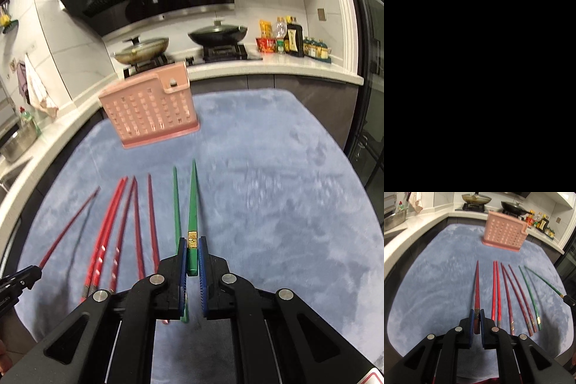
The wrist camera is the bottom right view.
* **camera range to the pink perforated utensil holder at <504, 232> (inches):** 12.0
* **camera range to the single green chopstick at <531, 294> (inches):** 10.0
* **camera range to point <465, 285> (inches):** 9.1
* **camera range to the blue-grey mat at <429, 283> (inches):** 8.4
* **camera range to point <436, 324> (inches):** 6.5
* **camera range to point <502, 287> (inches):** 9.8
